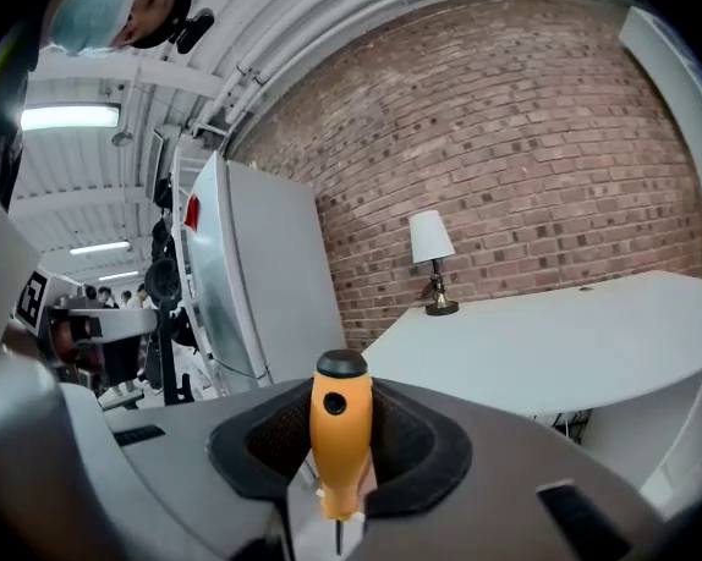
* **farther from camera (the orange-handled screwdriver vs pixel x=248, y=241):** pixel x=248, y=241
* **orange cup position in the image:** not in this picture
